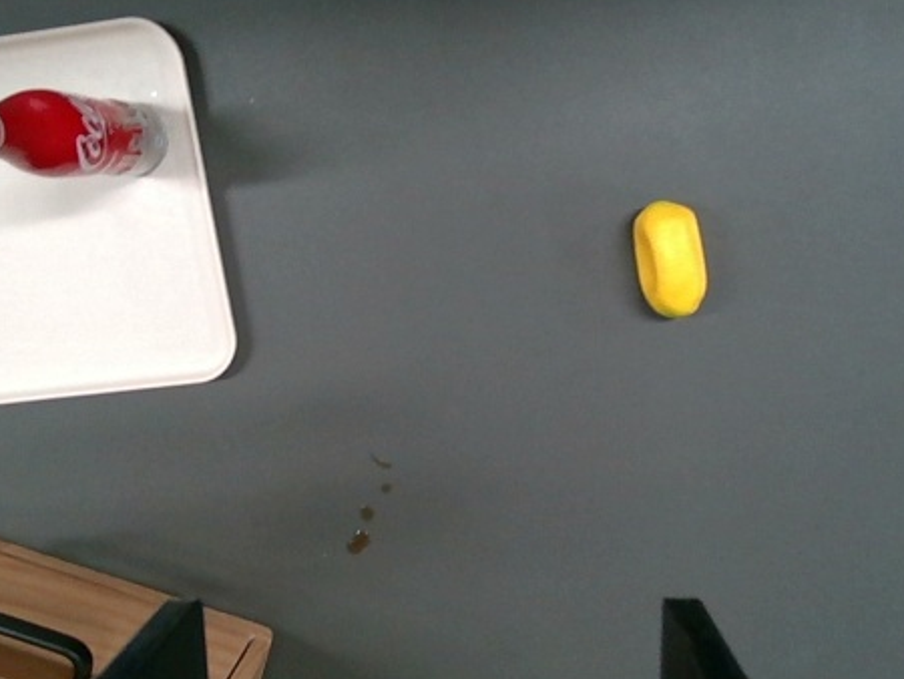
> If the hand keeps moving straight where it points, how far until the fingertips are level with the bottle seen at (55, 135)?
about 30.1 centimeters
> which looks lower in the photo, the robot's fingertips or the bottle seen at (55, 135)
the robot's fingertips
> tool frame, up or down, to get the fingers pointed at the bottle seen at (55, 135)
up
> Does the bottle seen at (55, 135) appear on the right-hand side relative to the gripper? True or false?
false
